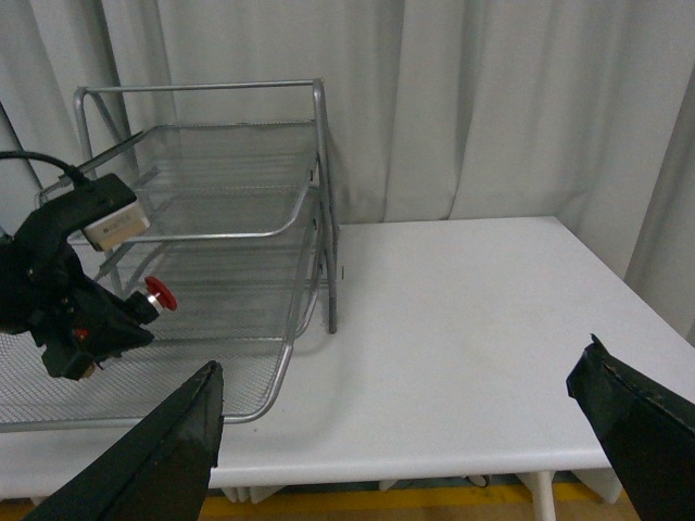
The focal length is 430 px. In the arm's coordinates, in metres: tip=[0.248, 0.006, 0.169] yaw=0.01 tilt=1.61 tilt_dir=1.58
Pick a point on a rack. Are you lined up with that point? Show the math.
Rack: pixel (317, 163)
Where the gripper would land, going straight down: below the image
Offset right in the image ~ -0.041 m
Offset up in the image ~ 0.379 m
Image right, in the arm's axes = (cos(yaw), sin(yaw)) = (cos(0.01), sin(0.01)) = (1.000, 0.010)
Image up, in the arm's axes = (-sin(yaw), cos(yaw)) = (-0.010, 1.000)
Move = offset right * image right + offset up * image up = -0.041 * (1.000, 0.010) + 0.379 * (-0.010, 1.000) = (-0.045, 0.379) m
New position = tip + move = (0.248, 0.006) + (-0.045, 0.379) = (0.203, 0.385) m
Distance to move = sqrt((-0.045)**2 + 0.379**2) = 0.382 m
Lined up (within 0.02 m)? 0.382 >= 0.02, so no
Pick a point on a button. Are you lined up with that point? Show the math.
Button: pixel (159, 291)
Where the gripper would land, going straight down: below the image
Offset right in the image ~ -0.170 m
Offset up in the image ~ 0.232 m
Image right, in the arm's axes = (cos(yaw), sin(yaw)) = (cos(0.01), sin(0.01)) = (1.000, 0.010)
Image up, in the arm's axes = (-sin(yaw), cos(yaw)) = (-0.010, 1.000)
Move = offset right * image right + offset up * image up = -0.170 * (1.000, 0.010) + 0.232 * (-0.010, 1.000) = (-0.172, 0.230) m
New position = tip + move = (0.248, 0.006) + (-0.172, 0.230) = (0.076, 0.236) m
Distance to move = sqrt((-0.172)**2 + 0.230**2) = 0.287 m
Lined up (within 0.02 m)? 0.287 >= 0.02, so no
